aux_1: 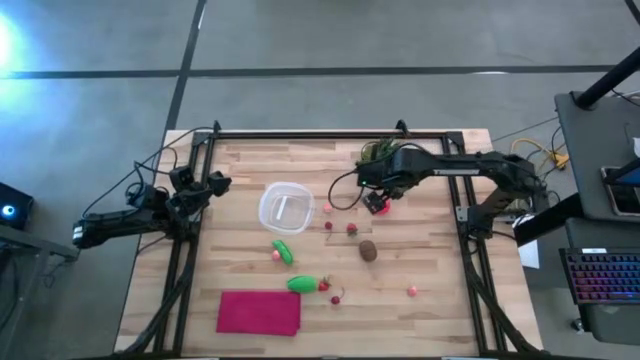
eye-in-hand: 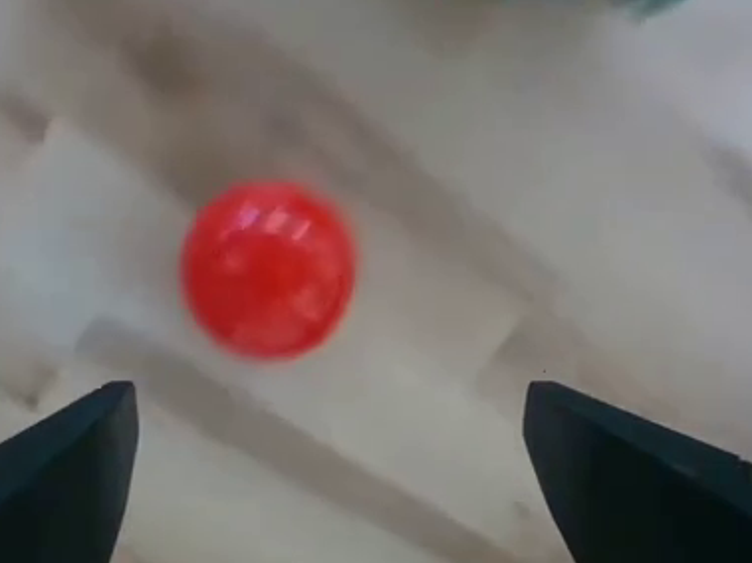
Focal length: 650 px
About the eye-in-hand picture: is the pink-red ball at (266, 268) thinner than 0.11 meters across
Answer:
Yep
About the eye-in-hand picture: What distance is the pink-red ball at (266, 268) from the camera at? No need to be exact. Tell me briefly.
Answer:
Somewhere near 0.18 meters.
